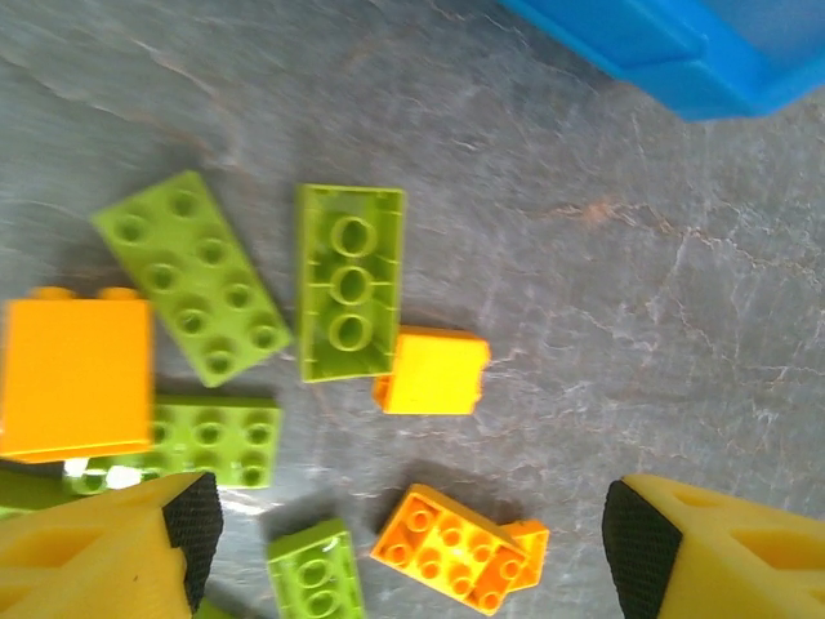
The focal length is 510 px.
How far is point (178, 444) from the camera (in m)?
0.17
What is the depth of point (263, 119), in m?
0.16
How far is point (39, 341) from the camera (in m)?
0.13
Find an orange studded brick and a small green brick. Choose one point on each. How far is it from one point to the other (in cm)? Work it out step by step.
Orange studded brick: pixel (454, 548), depth ≈ 21.0 cm
Small green brick: pixel (316, 573), depth ≈ 20.3 cm
Difference in the image plane ≈ 5.7 cm
Depth difference = 21.0 - 20.3 = 0.7 cm
Total distance = √(difference in the image plane² + depth difference²) = √(5.7² + 0.7²) = 5.7 cm
